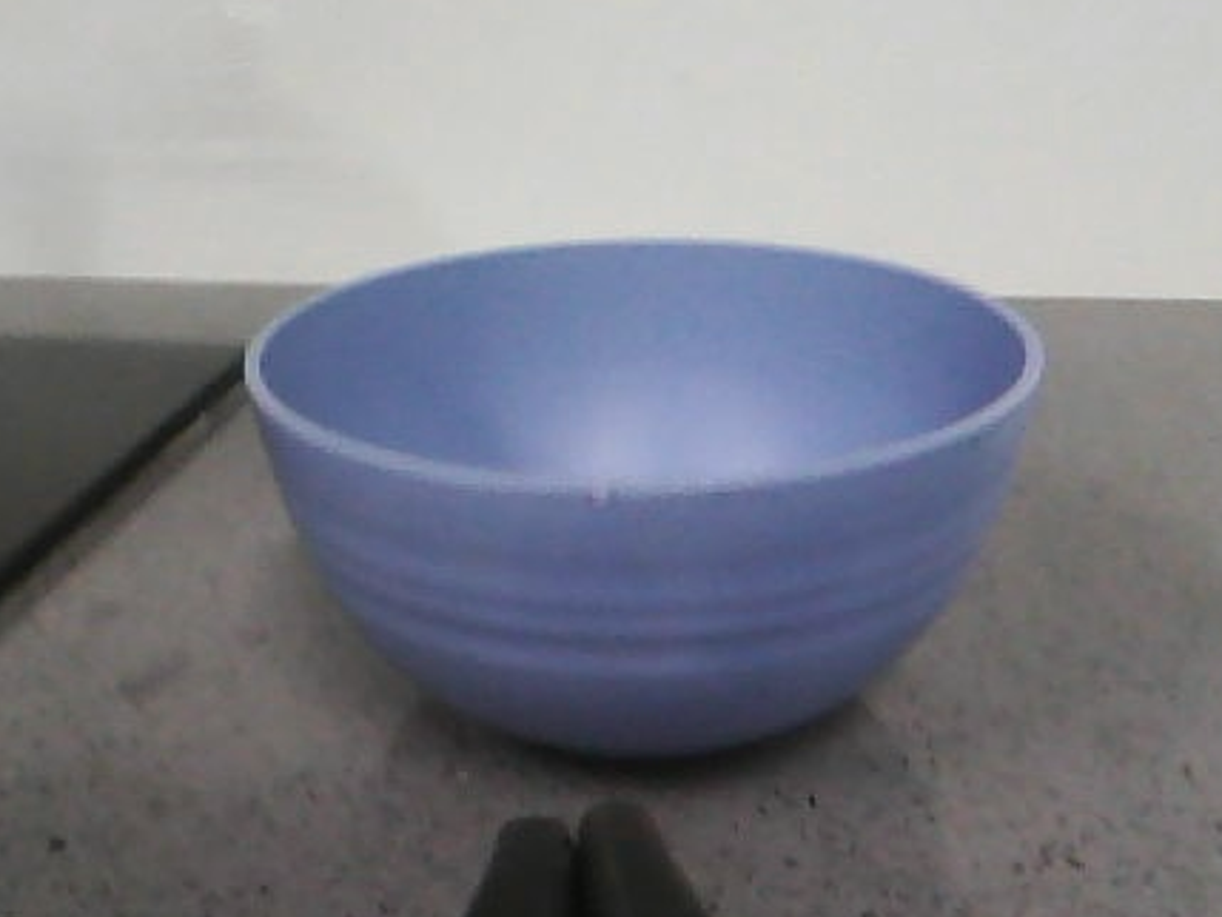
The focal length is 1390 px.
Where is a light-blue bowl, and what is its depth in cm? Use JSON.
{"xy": [642, 496], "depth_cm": 20.1}
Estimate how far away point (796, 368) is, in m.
0.321
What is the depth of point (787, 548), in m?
0.209
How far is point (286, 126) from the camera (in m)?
0.561
